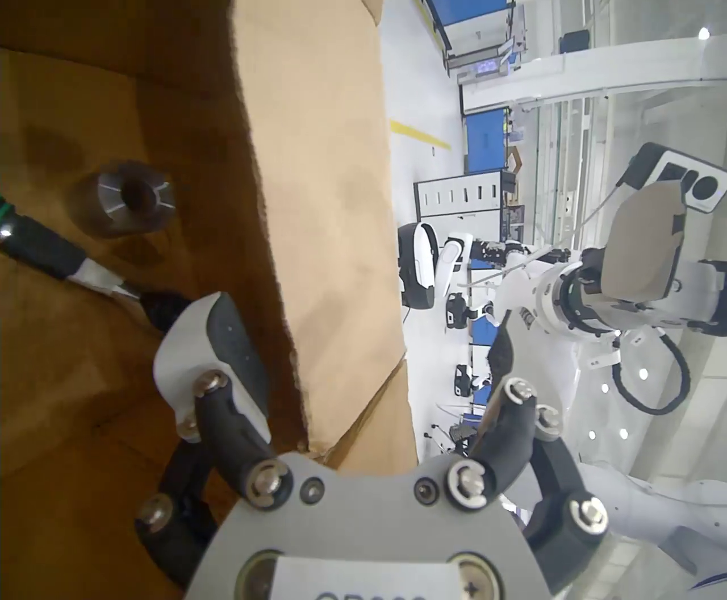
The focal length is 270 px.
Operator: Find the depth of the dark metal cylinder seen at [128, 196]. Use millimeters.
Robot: 140mm or so.
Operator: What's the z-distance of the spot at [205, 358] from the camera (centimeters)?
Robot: That's 8.1cm.
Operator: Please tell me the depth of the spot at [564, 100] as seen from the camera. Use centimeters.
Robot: 429.5cm.
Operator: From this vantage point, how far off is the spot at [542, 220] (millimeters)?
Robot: Estimated at 6003mm.
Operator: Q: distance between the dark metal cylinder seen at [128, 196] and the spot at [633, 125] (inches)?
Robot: That's roughly 300.0in.
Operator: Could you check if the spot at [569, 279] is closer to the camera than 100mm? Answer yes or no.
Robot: no
